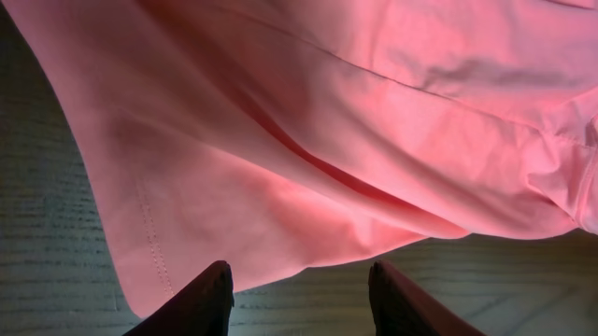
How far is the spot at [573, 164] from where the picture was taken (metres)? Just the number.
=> 0.252
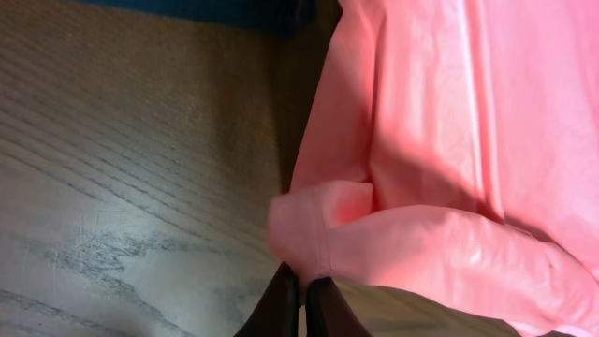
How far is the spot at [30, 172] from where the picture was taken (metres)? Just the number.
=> 0.174
